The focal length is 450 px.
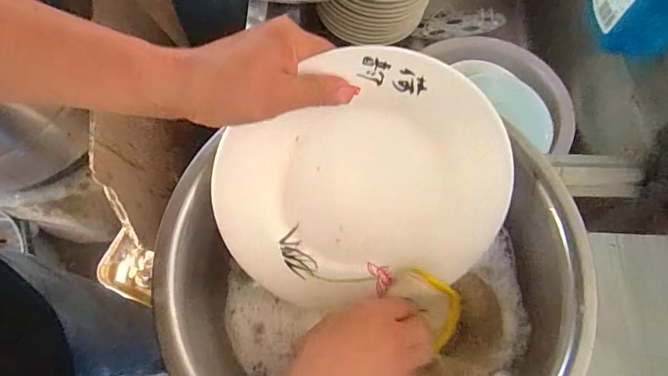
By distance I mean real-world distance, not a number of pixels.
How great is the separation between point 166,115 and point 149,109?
0.01 m

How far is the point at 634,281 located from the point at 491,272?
5.97 inches

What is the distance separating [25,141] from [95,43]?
0.66 m

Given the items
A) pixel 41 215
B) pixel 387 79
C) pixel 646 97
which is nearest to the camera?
pixel 387 79

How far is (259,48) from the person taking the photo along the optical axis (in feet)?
1.02

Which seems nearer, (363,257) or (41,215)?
(363,257)

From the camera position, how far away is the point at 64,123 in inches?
32.95

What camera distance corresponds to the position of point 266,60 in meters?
0.31

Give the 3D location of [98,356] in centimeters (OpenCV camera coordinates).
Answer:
(-34.9, 25.0, 67.0)

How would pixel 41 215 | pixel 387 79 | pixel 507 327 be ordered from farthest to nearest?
pixel 41 215 > pixel 507 327 > pixel 387 79

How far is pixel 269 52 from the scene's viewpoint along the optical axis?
0.31 m

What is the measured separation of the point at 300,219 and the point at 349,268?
2.71 inches

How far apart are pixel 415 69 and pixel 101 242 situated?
1183 millimetres

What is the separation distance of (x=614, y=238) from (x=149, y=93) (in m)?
0.47

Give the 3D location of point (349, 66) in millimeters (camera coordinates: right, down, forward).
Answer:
(11, -89, 331)

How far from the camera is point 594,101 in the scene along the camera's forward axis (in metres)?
0.63

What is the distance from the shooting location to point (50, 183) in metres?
0.88

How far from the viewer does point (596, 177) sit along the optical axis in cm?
50.4

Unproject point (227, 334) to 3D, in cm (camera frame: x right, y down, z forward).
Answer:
(-9.8, 13.6, 41.9)

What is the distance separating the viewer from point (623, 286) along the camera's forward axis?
45.1cm

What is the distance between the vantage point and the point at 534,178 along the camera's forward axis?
385 mm

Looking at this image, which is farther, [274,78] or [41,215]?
[41,215]

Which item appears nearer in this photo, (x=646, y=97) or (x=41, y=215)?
(x=646, y=97)
